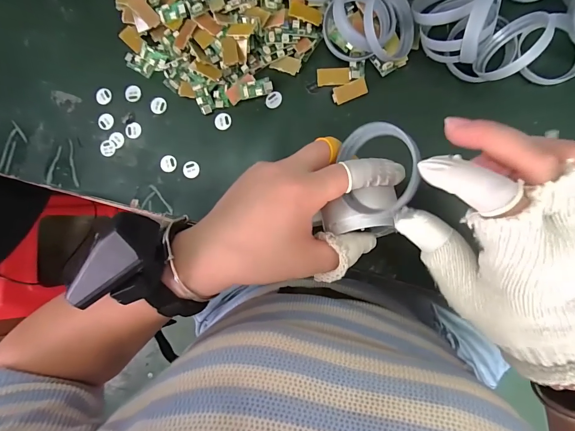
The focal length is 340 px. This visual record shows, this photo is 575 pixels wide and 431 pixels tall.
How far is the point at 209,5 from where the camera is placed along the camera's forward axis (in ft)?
1.090

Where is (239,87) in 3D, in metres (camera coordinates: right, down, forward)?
(-0.048, -0.127, 0.332)

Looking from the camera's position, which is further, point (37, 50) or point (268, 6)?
point (37, 50)

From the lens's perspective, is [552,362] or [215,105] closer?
[552,362]

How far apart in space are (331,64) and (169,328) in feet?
1.307

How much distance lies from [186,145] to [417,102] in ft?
0.760

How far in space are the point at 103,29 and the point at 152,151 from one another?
6.06 inches

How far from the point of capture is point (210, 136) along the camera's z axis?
34.2 centimetres

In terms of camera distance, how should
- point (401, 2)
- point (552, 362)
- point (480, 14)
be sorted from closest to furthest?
point (552, 362) < point (480, 14) < point (401, 2)

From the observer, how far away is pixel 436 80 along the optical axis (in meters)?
0.315

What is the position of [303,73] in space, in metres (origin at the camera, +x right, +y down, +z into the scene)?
(0.015, -0.136, 0.322)

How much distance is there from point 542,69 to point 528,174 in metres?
0.214

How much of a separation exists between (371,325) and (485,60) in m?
0.265

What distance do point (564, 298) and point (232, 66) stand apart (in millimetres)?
310

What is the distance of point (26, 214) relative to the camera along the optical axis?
2.513 feet

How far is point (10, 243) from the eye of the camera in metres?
0.741

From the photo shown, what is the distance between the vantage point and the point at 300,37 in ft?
1.047

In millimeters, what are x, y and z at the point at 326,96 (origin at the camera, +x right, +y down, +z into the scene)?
(37, -114, 321)

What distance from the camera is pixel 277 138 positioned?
1.095ft

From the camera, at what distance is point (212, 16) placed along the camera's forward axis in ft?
1.104

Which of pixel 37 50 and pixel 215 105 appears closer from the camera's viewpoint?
pixel 215 105

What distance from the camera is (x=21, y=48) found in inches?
15.31

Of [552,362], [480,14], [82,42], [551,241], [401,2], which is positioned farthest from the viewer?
[82,42]
